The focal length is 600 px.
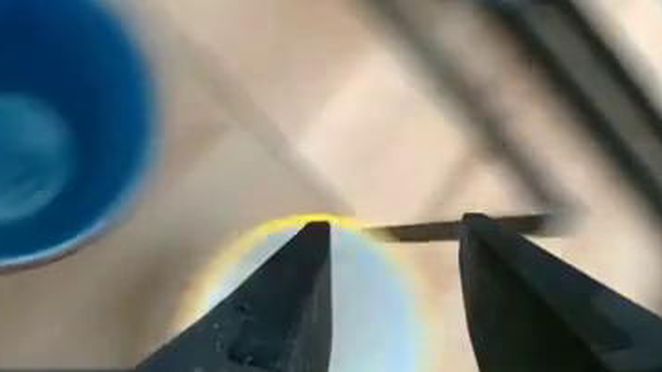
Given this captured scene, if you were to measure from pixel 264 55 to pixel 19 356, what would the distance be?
0.20m

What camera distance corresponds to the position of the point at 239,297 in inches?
2.97

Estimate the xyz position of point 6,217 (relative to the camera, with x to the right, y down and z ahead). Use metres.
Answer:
(-0.126, 0.012, 0.229)

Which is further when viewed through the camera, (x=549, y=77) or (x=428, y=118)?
(x=549, y=77)

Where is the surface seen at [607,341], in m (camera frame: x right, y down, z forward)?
(0.028, 0.016, 0.062)

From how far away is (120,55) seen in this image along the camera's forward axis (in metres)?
0.18

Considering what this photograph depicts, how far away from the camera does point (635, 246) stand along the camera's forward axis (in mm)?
462

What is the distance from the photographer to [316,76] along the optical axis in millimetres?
352

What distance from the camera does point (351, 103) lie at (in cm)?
36.1

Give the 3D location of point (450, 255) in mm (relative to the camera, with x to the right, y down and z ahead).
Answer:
(75, 44, 381)

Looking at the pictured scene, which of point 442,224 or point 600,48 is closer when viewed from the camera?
point 442,224

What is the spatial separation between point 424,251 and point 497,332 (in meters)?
0.29

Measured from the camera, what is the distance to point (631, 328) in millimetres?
64

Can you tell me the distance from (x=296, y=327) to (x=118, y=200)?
0.12 m

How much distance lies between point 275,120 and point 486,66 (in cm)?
16.7

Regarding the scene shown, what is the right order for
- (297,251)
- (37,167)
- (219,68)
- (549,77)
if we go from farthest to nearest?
(549,77) → (219,68) → (37,167) → (297,251)

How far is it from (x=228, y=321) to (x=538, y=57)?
0.42 m

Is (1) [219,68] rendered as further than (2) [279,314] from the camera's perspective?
Yes

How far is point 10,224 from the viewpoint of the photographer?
22.7 centimetres

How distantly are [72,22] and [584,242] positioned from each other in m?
0.38

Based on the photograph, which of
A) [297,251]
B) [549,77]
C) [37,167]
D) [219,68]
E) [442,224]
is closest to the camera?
[297,251]

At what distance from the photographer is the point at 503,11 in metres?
0.43

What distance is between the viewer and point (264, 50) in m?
0.34
